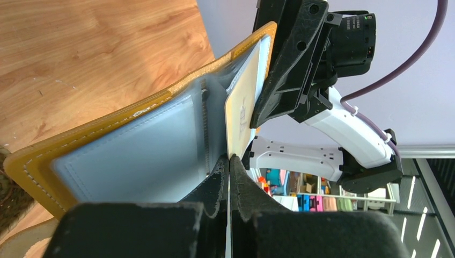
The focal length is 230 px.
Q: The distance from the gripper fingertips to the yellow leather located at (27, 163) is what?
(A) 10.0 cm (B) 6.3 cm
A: A
